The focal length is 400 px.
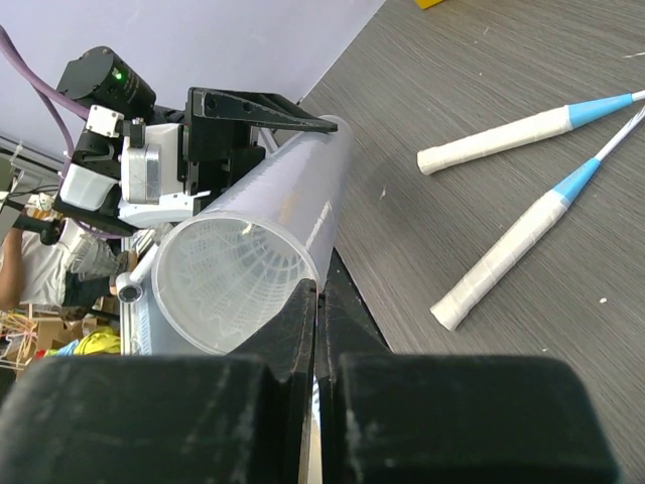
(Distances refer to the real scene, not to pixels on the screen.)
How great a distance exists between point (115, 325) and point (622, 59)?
2724mm

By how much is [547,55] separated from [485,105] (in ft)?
0.258

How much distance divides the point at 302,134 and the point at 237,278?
204mm

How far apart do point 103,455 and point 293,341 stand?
5.8cm

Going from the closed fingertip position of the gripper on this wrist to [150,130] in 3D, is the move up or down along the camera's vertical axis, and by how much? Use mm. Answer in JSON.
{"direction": "up", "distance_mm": 104}

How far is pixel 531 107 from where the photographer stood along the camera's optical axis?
424 millimetres

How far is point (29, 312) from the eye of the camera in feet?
10.440

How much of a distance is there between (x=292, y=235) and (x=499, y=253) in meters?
0.289

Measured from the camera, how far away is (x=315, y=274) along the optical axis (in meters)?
0.140

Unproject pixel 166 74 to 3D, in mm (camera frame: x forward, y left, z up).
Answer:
(707, 284, 302)

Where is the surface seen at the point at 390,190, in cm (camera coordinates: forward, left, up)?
(52.2, -8.8, 6.8)

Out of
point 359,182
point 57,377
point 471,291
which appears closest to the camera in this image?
point 57,377

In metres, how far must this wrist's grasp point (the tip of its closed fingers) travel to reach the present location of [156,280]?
0.063

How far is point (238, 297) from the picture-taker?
0.181m

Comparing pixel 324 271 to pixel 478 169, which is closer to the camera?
pixel 324 271

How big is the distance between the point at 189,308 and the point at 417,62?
53.1 centimetres

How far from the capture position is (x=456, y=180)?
1.500 feet

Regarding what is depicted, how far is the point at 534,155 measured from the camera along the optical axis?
404mm

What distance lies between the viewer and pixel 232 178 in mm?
383

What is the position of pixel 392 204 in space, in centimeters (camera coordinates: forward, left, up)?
(51.0, -8.8, 4.8)

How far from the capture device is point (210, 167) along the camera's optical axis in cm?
36.0

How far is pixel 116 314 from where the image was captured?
6.336ft

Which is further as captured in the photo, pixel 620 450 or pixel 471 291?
pixel 471 291

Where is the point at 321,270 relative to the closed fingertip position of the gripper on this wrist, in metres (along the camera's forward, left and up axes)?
(-0.002, -0.002, 0.007)

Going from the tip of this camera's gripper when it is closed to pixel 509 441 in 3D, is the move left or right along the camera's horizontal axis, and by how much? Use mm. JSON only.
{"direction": "right", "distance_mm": 17}

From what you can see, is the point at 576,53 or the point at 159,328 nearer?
the point at 576,53

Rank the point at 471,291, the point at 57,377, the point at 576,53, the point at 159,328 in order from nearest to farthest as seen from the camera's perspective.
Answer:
the point at 57,377 < the point at 471,291 < the point at 576,53 < the point at 159,328
